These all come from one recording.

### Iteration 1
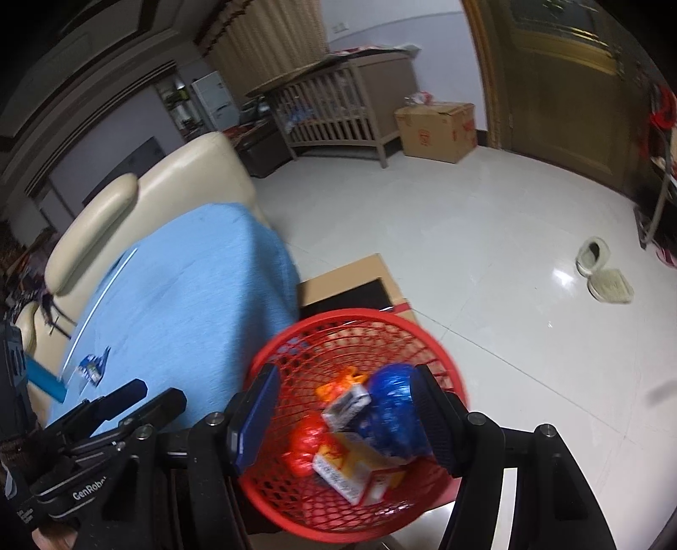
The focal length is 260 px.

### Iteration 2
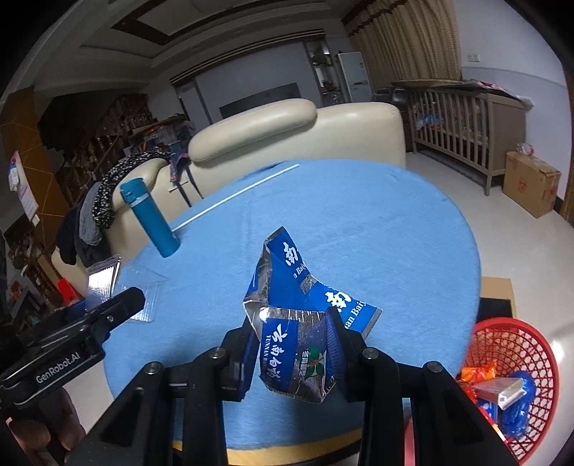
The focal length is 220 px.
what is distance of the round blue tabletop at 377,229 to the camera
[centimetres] 35.7
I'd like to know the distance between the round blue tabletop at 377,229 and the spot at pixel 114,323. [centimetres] 37.6
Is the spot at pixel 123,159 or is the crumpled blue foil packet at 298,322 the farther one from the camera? spot at pixel 123,159
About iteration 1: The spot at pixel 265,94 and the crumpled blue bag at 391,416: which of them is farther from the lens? spot at pixel 265,94
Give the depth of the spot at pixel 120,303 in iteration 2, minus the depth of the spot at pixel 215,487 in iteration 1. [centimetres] 6.7
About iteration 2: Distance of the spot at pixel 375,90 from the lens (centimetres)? 320.5
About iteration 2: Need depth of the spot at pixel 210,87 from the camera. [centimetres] 339.7
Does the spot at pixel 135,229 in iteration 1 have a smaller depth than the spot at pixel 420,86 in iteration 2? Yep
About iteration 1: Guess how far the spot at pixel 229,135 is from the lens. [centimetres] 293.7
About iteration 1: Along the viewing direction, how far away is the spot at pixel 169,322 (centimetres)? 31.6
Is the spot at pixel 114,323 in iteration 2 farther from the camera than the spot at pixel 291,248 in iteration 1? Nope
